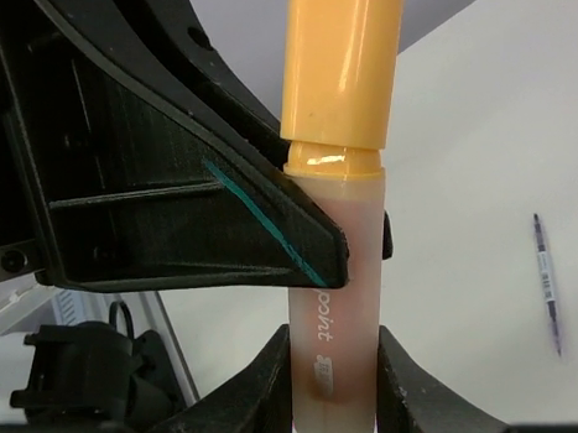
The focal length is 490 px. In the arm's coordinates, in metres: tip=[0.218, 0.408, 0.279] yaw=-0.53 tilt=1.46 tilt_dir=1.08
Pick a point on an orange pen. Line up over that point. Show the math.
Orange pen: pixel (345, 16)
Spot straight below the gripper: (333, 338)
Gap right in the image ≈ 0.031 m
Gap up in the image ≈ 0.026 m
Image right, in the arm's axes = (cos(yaw), sin(yaw)) = (cos(-0.53), sin(-0.53)) = (0.863, -0.506)
Image up, in the arm's axes = (-sin(yaw), cos(yaw)) = (0.506, 0.863)
Move = gap right × image right + gap up × image up = 0.031 × (0.863, -0.506) + 0.026 × (0.506, 0.863) = (0.040, 0.007) m
New position = tip + move = (0.218, 0.408) + (0.040, 0.007) = (0.258, 0.415) m
Distance to move = √(0.040² + 0.007²) = 0.041 m
Already lined up (within 0.02 m)? 0.041 ≥ 0.02, so no
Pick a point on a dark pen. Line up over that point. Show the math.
Dark pen: pixel (546, 275)
Spot straight below the gripper: (333, 338)
Gap right in the image ≈ 0.105 m
Gap up in the image ≈ 0.160 m
Image right, in the arm's axes = (cos(yaw), sin(yaw)) = (cos(-0.53), sin(-0.53)) = (0.863, -0.506)
Image up, in the arm's axes = (-sin(yaw), cos(yaw)) = (0.506, 0.863)
Move = gap right × image right + gap up × image up = 0.105 × (0.863, -0.506) + 0.160 × (0.506, 0.863) = (0.172, 0.085) m
New position = tip + move = (0.218, 0.408) + (0.172, 0.085) = (0.390, 0.493) m
Distance to move = √(0.172² + 0.085²) = 0.192 m
Already lined up (within 0.02 m)? 0.192 ≥ 0.02, so no
